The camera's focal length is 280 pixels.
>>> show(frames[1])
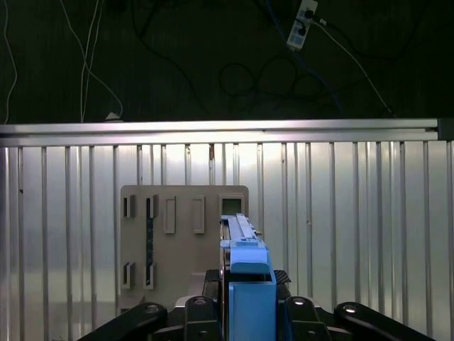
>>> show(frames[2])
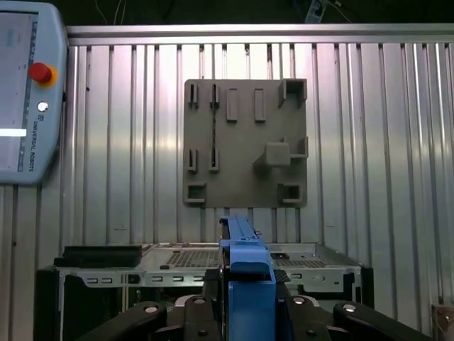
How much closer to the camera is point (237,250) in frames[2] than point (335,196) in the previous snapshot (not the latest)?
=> 32 centimeters
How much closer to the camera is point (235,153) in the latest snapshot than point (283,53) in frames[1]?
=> 83 centimeters
